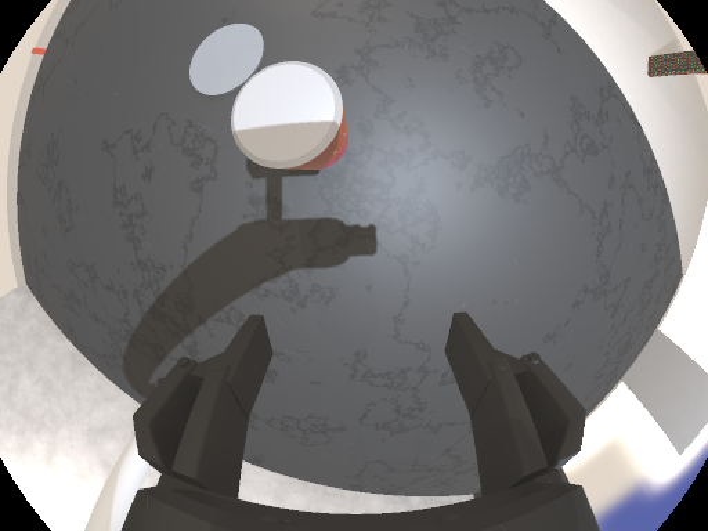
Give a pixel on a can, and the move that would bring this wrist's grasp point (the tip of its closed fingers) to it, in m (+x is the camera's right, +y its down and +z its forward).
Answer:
(291, 118), offset (-0.036, -0.111, 0.007)

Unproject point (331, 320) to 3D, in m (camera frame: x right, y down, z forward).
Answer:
(-0.028, 0.067, 0.302)

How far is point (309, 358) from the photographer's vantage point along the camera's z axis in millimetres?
326

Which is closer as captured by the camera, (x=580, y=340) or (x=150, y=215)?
(x=150, y=215)

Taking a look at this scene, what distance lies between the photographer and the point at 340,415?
374mm

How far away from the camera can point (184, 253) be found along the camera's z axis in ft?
0.892

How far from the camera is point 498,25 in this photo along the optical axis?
0.537 ft

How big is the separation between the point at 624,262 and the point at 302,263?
559mm

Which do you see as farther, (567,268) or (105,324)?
(105,324)

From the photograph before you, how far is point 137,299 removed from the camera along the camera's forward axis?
300 mm

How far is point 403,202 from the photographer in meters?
0.250

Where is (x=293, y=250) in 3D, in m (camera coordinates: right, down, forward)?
(-0.066, -0.016, 0.270)

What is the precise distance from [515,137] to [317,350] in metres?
0.363

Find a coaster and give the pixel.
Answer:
(227, 60)

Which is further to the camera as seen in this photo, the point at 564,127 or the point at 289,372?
the point at 289,372

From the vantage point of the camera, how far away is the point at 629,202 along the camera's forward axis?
0.230 metres

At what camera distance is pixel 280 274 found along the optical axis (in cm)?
28.0

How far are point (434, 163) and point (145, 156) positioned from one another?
13.99 inches

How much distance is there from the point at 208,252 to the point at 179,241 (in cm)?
4.8
